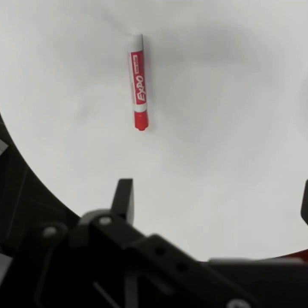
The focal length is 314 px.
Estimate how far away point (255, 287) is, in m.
0.085
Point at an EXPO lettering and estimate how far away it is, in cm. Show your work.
Pixel: (139, 89)
Endpoints: (139, 75), (141, 101)
Span in pixels = √((141 − 139)² + (101 − 75)²) = 26 px
Real span ≈ 3.2 cm
Depth = focal length × real span / span in pixels = 314 × 3.2 / 26 = 38.6 cm
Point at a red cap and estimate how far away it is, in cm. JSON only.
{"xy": [140, 121], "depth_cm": 41.2}
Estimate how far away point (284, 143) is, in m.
0.431
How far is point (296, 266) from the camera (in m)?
0.095
